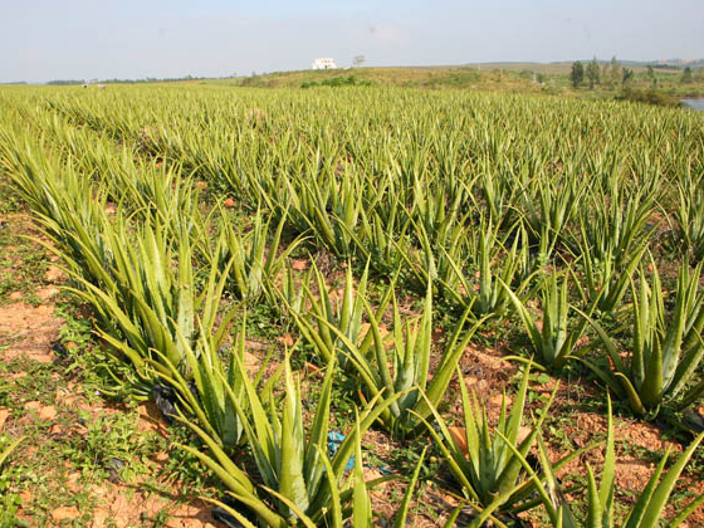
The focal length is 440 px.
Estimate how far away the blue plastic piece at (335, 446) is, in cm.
189.4
